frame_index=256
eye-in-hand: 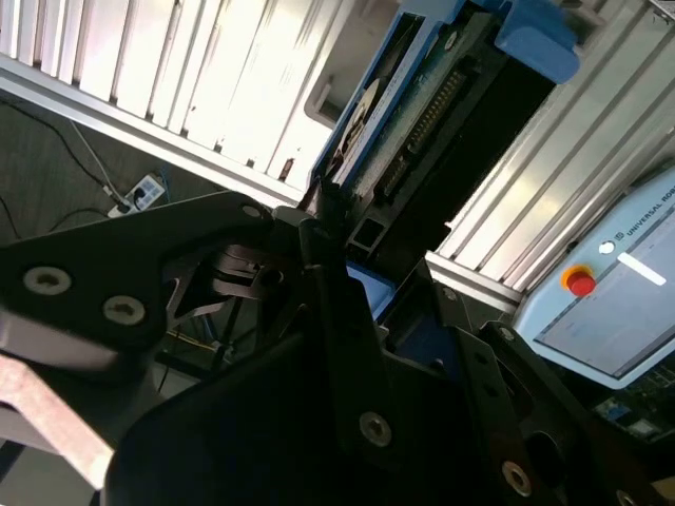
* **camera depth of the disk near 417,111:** 11.4 centimeters.
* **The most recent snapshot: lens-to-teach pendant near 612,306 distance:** 53.7 centimeters.
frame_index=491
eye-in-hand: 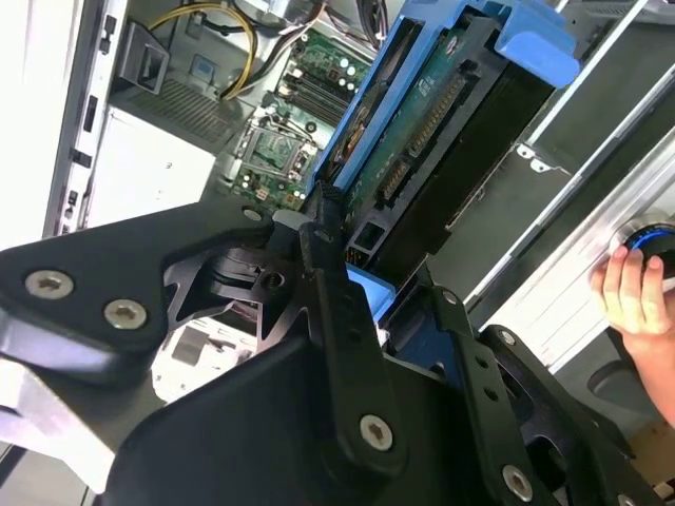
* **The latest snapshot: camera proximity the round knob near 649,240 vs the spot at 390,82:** The spot at 390,82.
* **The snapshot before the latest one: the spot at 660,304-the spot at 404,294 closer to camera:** The spot at 404,294.
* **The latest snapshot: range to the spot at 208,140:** 32.1 centimeters.
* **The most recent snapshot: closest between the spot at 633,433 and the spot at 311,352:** The spot at 311,352.
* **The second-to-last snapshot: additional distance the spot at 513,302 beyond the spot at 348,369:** 50.5 centimeters.
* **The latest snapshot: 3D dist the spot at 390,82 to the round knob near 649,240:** 46.3 centimeters.
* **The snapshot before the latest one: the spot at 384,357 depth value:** 8.1 centimeters.
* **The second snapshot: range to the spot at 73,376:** 6.3 centimeters.
